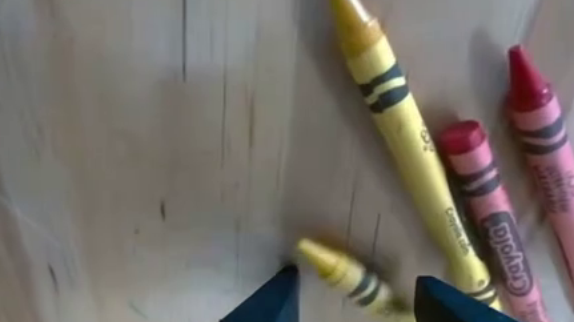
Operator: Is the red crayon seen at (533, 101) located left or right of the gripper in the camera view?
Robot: Right
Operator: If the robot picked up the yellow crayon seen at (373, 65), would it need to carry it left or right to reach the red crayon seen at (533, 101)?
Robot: Right
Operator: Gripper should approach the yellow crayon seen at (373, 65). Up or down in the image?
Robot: Up
